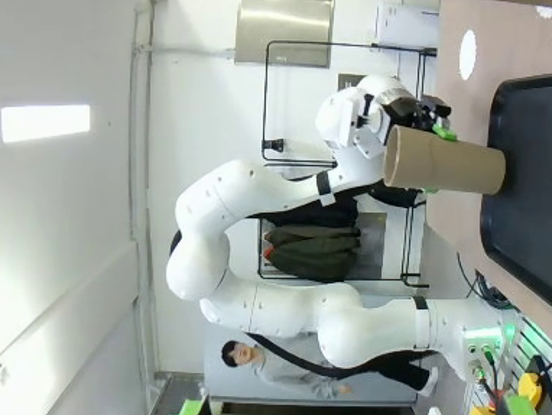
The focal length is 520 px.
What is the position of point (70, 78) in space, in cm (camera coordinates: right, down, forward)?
(-130.3, -82.8, 308.2)

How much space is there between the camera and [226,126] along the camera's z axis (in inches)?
172.49

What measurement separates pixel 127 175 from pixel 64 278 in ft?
4.204

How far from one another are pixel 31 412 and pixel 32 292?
0.654m

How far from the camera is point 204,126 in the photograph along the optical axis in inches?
173.23

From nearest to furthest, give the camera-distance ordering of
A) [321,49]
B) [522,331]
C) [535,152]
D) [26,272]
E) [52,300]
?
[535,152] < [522,331] < [26,272] < [52,300] < [321,49]

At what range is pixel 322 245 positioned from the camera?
13.766 ft

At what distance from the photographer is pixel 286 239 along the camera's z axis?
4.239m

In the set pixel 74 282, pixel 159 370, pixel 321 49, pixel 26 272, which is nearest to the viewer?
pixel 26 272

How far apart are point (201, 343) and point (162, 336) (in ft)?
1.236

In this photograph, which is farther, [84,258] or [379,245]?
[379,245]

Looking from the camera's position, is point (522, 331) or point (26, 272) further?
point (26, 272)

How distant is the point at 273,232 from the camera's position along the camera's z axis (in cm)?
430.2

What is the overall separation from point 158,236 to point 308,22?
2.231 m

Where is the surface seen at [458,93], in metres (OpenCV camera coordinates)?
(0.347, -0.229, 0.960)

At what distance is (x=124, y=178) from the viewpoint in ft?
13.299

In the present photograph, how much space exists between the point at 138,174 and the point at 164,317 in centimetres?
132.5

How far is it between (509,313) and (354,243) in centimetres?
325.6

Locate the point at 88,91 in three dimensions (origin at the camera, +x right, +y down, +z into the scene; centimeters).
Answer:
(-127.6, -80.1, 336.9)

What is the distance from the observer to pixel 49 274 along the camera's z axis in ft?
9.423

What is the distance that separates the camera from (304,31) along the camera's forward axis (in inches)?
167.00

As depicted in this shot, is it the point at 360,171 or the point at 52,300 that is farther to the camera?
the point at 52,300

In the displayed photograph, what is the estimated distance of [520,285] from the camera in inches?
25.32
